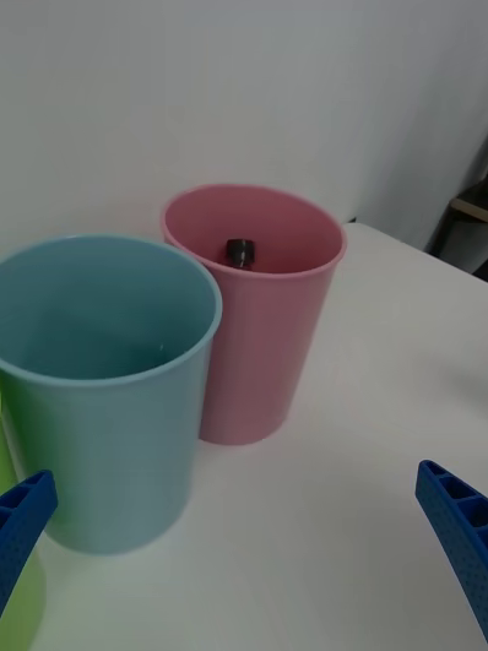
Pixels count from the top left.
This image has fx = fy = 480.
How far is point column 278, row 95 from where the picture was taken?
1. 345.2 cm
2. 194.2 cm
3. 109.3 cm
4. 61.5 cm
4. 61.5 cm
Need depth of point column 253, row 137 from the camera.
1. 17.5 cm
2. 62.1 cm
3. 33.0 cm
2. 62.1 cm
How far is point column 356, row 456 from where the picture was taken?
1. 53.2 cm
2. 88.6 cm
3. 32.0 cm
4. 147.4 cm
1. 53.2 cm
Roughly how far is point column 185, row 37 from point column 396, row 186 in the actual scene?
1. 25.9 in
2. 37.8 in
1. 25.9 in
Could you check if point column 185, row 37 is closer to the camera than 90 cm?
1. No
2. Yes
2. Yes
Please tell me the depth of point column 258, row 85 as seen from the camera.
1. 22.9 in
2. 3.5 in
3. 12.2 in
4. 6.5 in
1. 22.9 in
